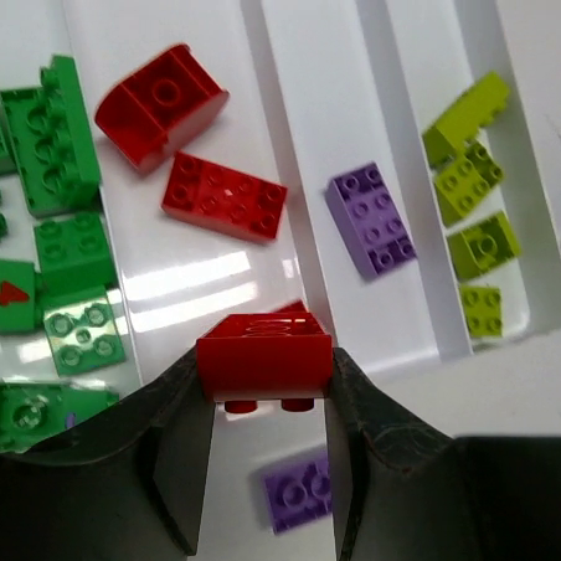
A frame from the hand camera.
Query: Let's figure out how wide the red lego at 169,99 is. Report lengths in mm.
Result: about 59 millimeters
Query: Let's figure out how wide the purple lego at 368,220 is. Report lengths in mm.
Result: about 35 millimeters
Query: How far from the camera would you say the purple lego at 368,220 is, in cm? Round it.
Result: about 28 centimeters
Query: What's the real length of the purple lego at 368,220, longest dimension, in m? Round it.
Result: about 0.06 meters
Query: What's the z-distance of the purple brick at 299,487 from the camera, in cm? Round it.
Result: about 26 centimeters
